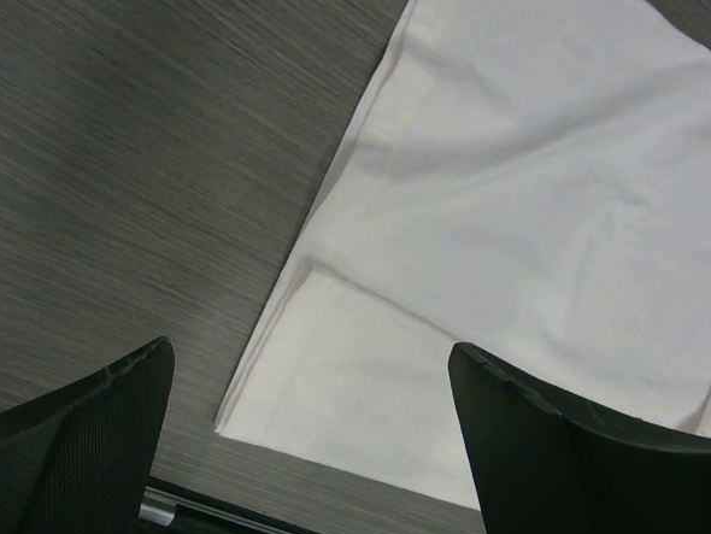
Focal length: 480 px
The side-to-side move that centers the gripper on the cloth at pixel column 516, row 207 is 13.3 cm to the right.
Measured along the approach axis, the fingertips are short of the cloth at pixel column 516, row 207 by 16.4 cm.
